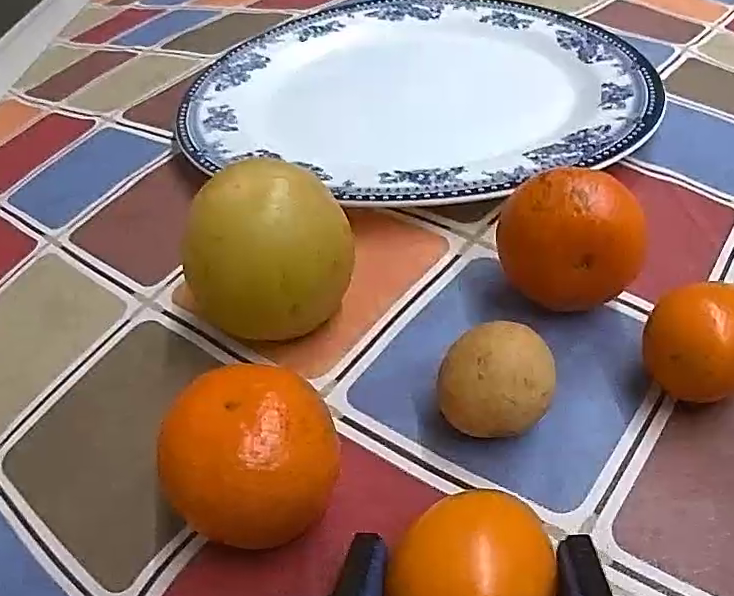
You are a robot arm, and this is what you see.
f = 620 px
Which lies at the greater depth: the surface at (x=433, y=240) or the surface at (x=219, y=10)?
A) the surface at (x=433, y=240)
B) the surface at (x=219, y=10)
B
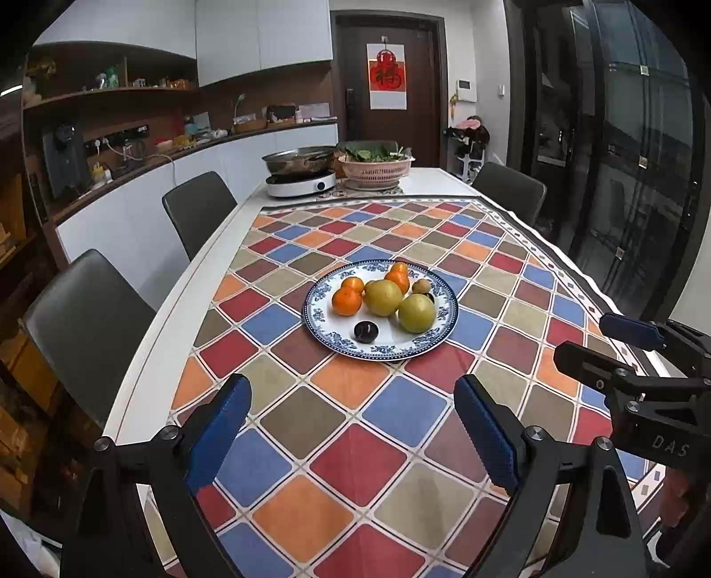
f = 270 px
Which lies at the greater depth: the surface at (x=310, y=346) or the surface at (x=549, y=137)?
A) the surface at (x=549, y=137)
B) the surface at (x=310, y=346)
A
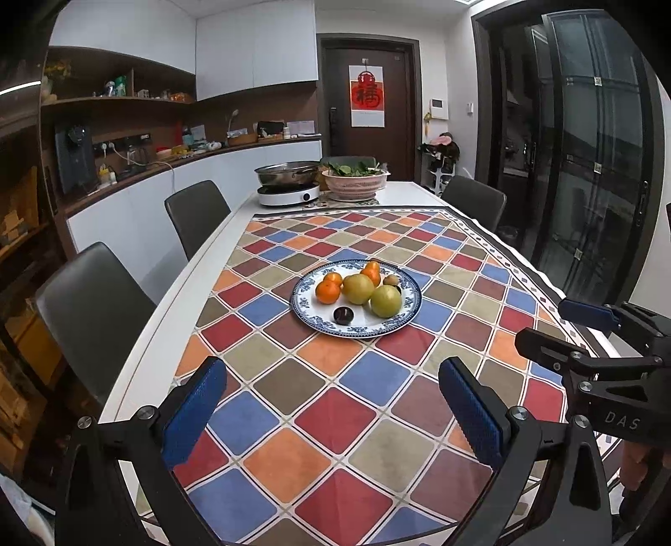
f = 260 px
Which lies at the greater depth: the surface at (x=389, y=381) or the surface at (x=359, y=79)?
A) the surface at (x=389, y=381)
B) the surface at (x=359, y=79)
B
